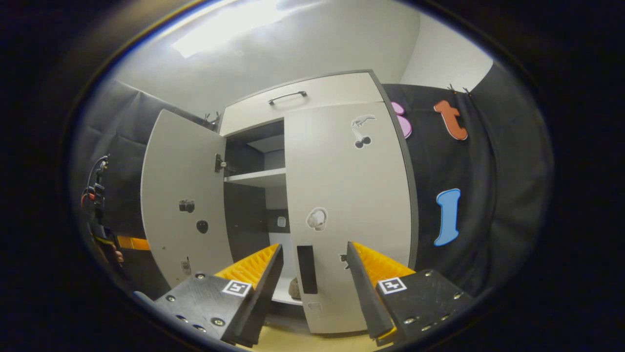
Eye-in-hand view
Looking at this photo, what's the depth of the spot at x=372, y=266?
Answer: 10.3 centimetres
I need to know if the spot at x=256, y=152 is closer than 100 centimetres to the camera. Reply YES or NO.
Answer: YES
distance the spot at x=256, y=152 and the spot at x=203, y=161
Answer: 30.1 centimetres
